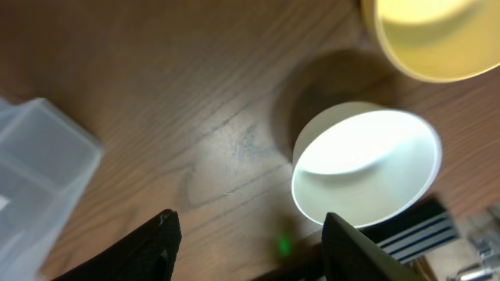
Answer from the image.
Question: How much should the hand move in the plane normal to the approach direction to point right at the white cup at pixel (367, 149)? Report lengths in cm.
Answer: 12 to the right, then 4 down

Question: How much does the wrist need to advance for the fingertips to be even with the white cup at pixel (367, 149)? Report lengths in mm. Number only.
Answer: 149

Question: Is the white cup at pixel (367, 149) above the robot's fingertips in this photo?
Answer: yes

